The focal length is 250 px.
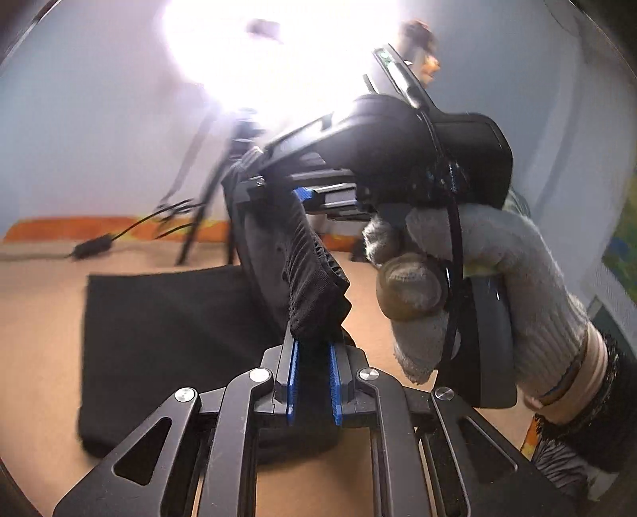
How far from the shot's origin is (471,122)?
0.07 meters

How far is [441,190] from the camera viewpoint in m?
0.08

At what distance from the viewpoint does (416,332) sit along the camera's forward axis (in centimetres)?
9.5

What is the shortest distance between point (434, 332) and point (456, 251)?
0.116 feet

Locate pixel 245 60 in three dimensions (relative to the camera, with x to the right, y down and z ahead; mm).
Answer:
(-101, -305, 262)

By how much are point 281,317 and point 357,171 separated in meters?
0.11

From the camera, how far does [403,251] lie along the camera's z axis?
0.337 ft

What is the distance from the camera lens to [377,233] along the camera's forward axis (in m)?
0.11

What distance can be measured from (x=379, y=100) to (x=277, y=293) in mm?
129

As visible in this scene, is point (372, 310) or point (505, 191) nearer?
point (505, 191)

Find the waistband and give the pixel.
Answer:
[315,290]

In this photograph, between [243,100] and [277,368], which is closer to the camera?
[277,368]

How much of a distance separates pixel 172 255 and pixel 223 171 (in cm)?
13.9

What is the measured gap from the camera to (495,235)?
0.08 metres

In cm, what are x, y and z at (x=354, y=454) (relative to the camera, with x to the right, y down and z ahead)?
(3.7, 16.8, 16.5)

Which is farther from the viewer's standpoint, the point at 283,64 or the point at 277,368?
the point at 283,64

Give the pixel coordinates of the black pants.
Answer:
(159, 330)

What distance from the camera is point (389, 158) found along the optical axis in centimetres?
8.0

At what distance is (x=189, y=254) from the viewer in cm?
32.0
